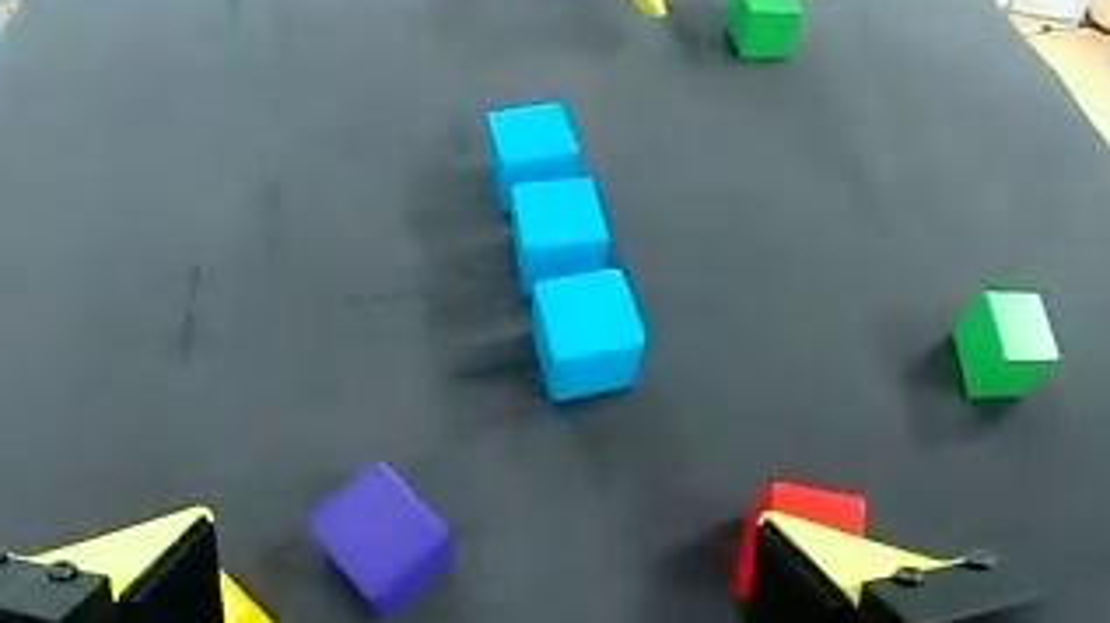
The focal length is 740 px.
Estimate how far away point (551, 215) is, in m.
0.259
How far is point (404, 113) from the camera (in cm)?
33.7
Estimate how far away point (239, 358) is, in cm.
26.1
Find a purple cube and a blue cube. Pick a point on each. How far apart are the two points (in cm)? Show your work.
Purple cube: at (390, 544), depth ≈ 19.0 cm
Blue cube: at (593, 341), depth ≈ 22.7 cm
Gap across the image ≈ 7.9 cm
Depth gap = 22.7 - 19.0 = 3.7 cm
Distance = √(gap across the image² + depth gap²) = √(7.9² + 3.7²) = 8.7 cm
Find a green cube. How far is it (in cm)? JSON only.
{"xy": [1003, 341], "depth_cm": 21.7}
